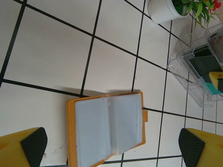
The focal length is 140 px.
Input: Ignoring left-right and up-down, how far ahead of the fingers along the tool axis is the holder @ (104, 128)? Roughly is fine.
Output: Around 10 centimetres forward.
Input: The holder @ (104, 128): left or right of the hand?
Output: Pretty sure it's left.
